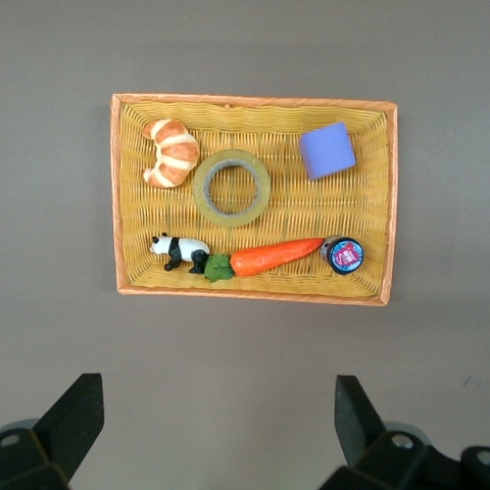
To back the gripper away from the croissant along the image's horizontal axis, should it move left or right?
[A] right
[B] left
A
Imagine sliding the tape at pixel (x=226, y=158) to where the croissant at pixel (x=178, y=150) is: how far left/right, up/down and forward/back does it go, by the camera's axes?
[A] 0.07 m to the right, 0.01 m up, 0.02 m back
[B] 0.07 m to the left, 0.01 m up, 0.02 m back
B
